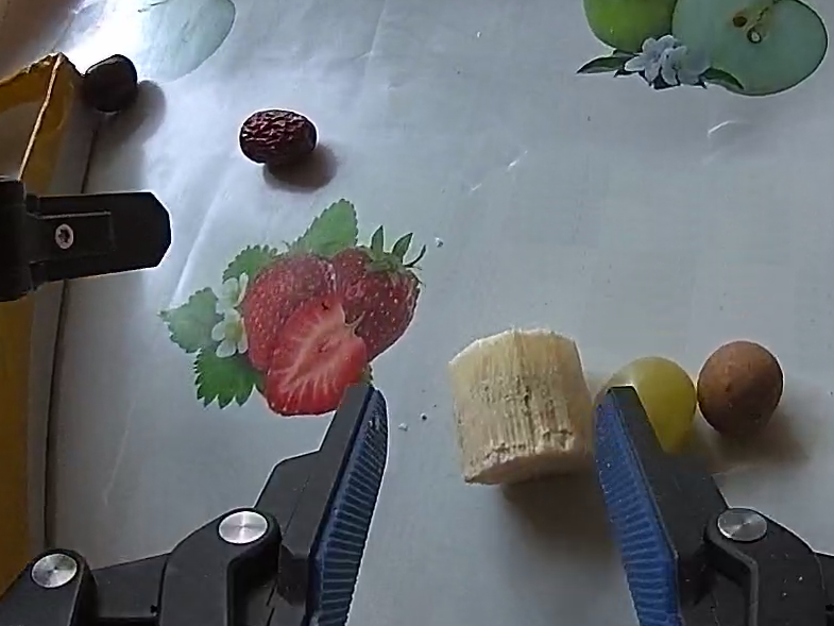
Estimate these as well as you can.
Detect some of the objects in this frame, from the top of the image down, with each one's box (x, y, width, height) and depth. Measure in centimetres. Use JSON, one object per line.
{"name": "black olive", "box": [82, 54, 56, 60], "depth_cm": 27.1}
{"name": "brown round nut", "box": [239, 109, 79, 59], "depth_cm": 22.4}
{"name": "banana piece", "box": [448, 331, 145, 154], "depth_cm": 14.0}
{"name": "brown round nut", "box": [697, 341, 86, 97], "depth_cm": 14.0}
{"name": "green grape", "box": [607, 357, 90, 96], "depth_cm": 14.5}

